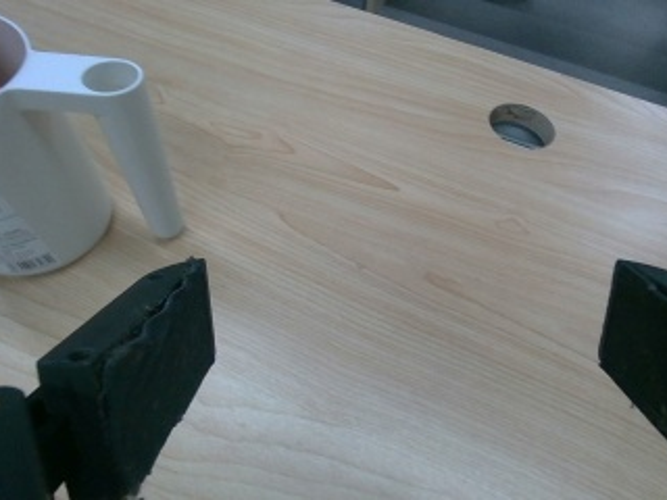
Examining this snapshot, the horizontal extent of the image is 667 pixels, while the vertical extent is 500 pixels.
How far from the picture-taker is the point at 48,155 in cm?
19.5

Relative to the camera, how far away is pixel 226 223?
26.0cm

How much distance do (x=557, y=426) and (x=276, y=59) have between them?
12.18 inches

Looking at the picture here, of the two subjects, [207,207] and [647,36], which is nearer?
[207,207]

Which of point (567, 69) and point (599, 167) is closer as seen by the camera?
point (599, 167)

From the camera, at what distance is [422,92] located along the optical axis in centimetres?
33.8

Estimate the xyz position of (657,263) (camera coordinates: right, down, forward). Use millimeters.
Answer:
(197, 8, 259)

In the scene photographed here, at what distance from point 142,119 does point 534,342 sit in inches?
8.22

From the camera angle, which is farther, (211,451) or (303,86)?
(303,86)

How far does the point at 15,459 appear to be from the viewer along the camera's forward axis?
0.177 ft

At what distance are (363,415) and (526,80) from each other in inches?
11.74

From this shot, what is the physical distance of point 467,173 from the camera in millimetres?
292

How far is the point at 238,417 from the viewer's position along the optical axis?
0.202m

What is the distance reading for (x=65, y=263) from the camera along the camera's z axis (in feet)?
0.762

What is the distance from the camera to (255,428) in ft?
0.653

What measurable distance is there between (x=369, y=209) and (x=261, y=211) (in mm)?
64

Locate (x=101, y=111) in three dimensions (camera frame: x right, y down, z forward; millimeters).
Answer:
(-86, -52, 175)

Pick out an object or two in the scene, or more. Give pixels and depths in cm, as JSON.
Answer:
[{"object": "cup", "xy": [7, 165], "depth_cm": 18.1}]
